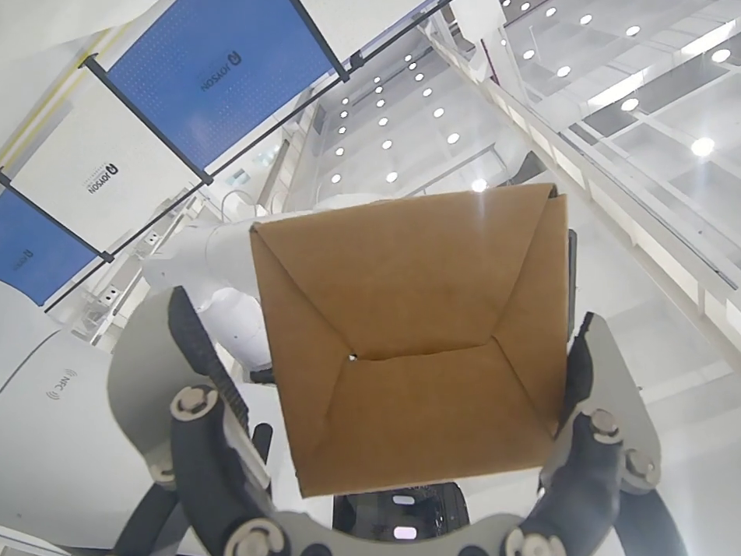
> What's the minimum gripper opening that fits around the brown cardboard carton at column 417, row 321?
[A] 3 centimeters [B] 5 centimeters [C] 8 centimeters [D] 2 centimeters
C
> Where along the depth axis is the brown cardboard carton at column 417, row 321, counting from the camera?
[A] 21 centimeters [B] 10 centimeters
B
